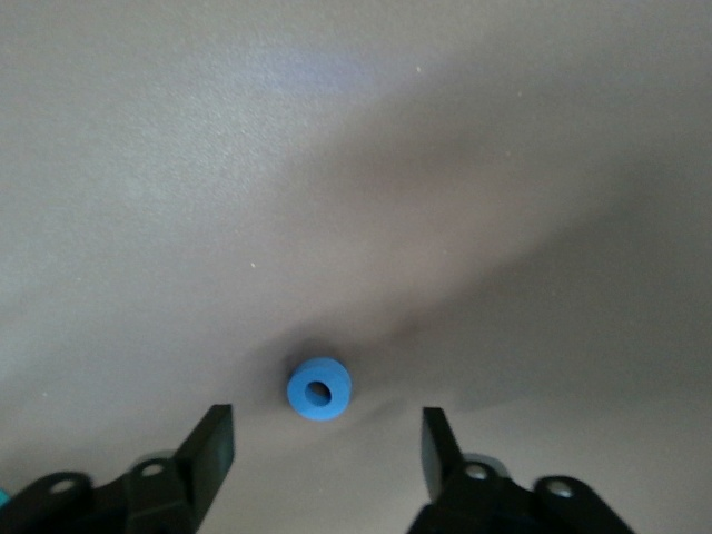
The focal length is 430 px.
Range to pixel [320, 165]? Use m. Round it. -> about 0.15 m
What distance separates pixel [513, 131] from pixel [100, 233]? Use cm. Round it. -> about 16 cm
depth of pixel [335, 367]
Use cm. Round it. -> about 17 cm
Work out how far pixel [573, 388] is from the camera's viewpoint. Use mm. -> about 170 mm
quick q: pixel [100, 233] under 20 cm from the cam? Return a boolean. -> true
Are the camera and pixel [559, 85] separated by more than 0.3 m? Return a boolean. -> false
